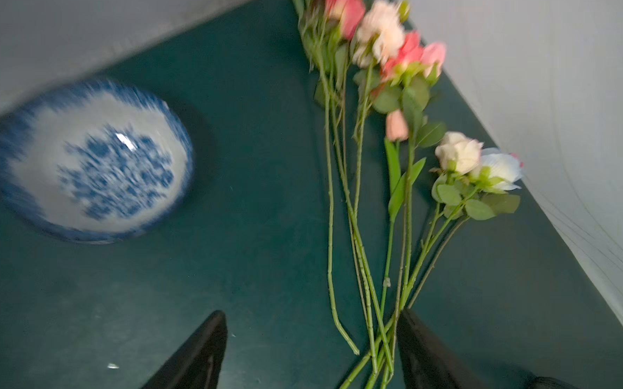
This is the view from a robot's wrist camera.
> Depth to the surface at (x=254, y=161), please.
275 millimeters
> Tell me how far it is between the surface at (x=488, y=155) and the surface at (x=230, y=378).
467 millimeters
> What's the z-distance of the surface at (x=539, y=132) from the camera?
460 millimeters
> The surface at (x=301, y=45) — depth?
339 millimeters
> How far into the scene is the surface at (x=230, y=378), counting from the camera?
223 millimeters
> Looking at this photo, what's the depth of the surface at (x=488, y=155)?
392 millimeters
